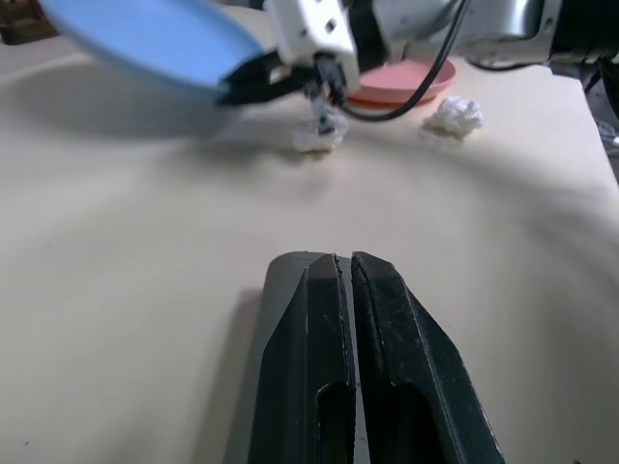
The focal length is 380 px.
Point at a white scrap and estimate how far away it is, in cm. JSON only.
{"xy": [458, 116], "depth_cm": 35.7}
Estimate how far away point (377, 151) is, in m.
0.314
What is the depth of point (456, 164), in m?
0.309
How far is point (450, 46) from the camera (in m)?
0.249
